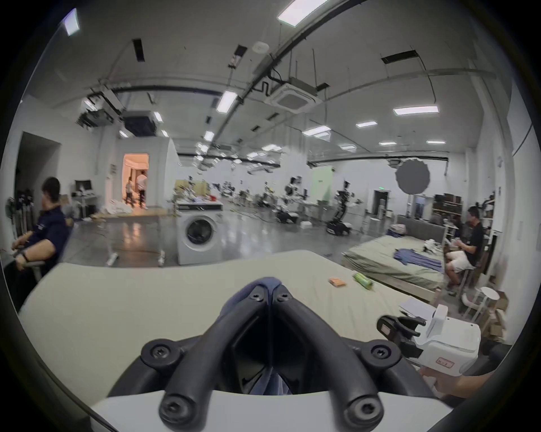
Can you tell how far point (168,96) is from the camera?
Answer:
roughly 4.75 meters
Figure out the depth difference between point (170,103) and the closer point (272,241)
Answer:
roughly 1.93 meters
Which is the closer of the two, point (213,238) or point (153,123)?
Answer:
point (213,238)
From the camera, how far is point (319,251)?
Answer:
roughly 2.93 meters
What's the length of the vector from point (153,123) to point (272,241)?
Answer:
roughly 6.01 meters
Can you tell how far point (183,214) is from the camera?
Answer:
roughly 1.75 meters
